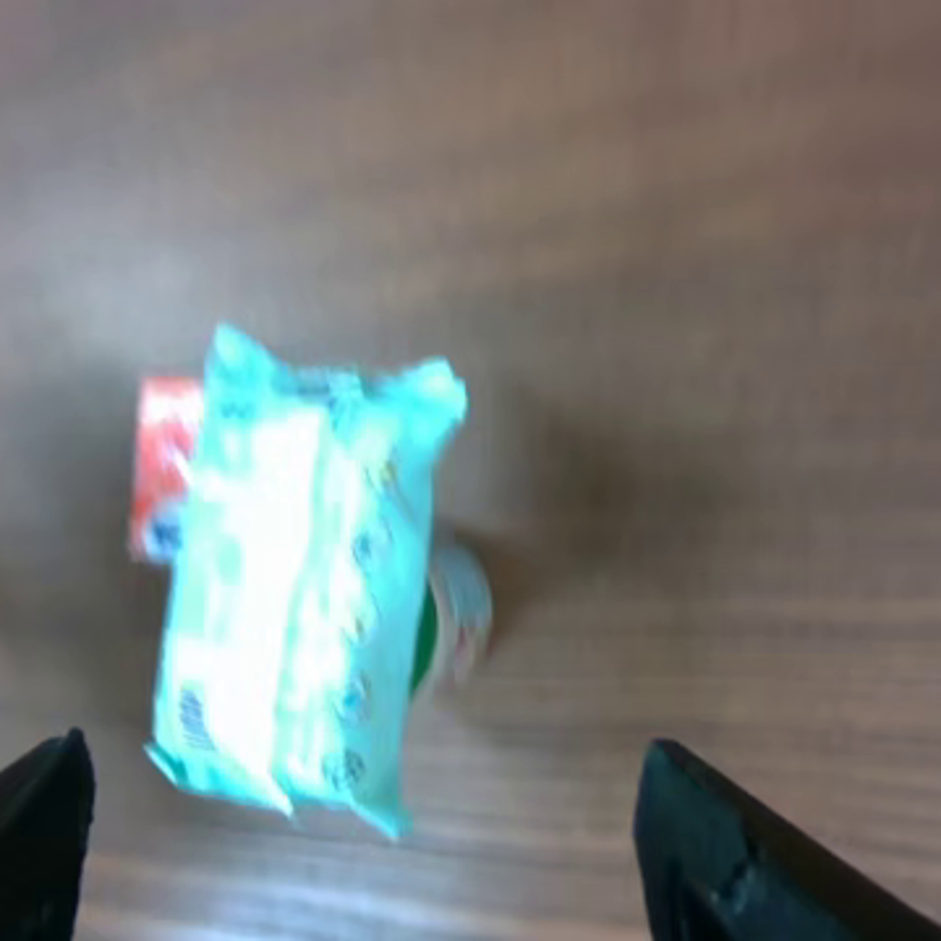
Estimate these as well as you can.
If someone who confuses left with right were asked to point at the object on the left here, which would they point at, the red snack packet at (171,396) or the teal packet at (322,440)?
The teal packet.

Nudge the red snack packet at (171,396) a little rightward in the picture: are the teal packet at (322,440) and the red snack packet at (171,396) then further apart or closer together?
Closer together.

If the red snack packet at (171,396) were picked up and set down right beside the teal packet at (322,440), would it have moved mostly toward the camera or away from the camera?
Toward the camera.

